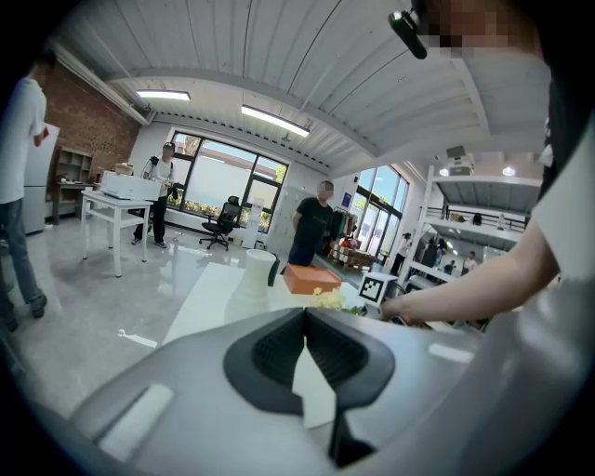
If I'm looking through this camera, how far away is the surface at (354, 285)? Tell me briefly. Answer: Maybe 2.29 m.
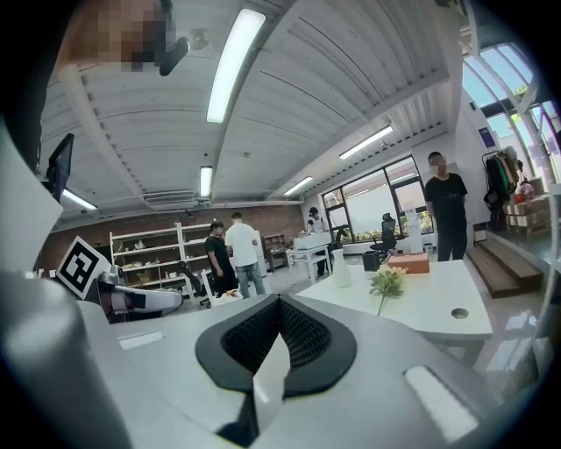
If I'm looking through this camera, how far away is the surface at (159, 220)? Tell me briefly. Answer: Maybe 3.13 m.
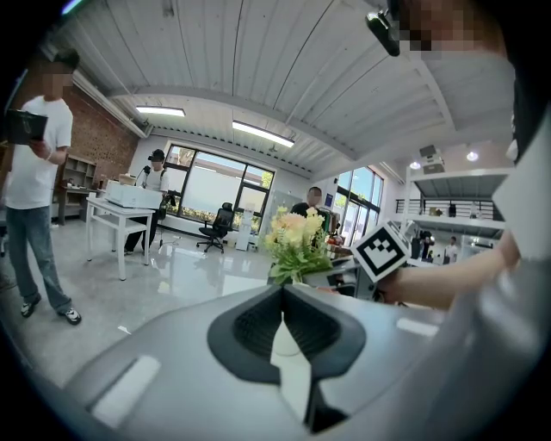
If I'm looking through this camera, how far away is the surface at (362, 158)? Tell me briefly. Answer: Maybe 2.19 m.
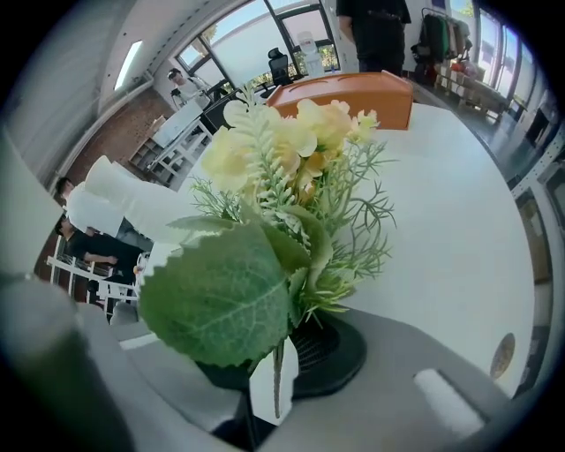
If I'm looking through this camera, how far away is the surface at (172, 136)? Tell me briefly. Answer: Maybe 1.16 m.
